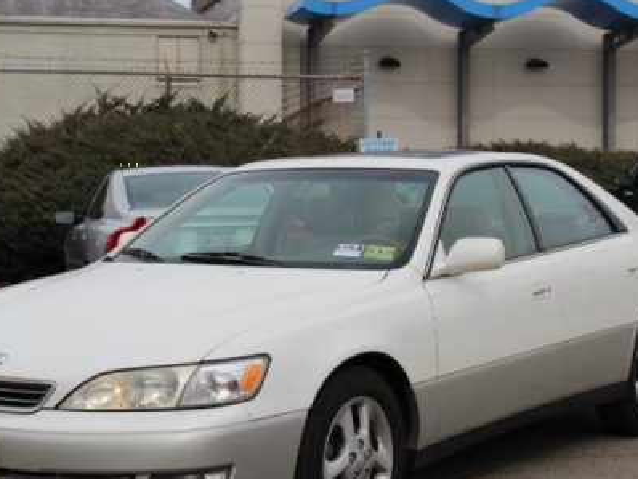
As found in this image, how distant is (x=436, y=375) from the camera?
4836 mm

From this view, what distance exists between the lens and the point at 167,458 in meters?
3.93

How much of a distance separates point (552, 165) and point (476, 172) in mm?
792

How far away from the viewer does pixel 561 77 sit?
2465 centimetres

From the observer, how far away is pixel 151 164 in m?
14.1

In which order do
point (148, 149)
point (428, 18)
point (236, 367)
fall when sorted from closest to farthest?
point (236, 367) < point (148, 149) < point (428, 18)

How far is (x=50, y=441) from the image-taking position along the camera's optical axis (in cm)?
398

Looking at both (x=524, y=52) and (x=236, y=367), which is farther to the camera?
(x=524, y=52)

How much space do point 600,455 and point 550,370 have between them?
74 cm

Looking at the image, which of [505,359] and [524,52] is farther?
[524,52]

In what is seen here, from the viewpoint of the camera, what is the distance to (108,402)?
13.3 ft

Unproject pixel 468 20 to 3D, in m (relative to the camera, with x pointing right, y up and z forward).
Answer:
(2.89, 4.23, 23.05)

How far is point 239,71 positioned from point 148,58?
1.75 m

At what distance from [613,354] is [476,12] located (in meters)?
16.9

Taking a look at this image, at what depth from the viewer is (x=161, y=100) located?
15.6 metres

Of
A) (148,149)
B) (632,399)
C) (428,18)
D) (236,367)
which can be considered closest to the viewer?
(236,367)

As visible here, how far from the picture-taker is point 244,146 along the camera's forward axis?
14.4m

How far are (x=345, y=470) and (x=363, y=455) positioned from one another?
0.11 m

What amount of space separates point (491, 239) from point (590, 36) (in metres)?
20.7

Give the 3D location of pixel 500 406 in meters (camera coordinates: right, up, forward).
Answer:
(0.80, -0.73, 5.25)

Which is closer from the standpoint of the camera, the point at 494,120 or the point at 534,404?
the point at 534,404

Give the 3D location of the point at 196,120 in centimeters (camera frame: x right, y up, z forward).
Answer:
(-152, 147, 1482)

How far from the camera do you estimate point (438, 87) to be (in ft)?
79.5
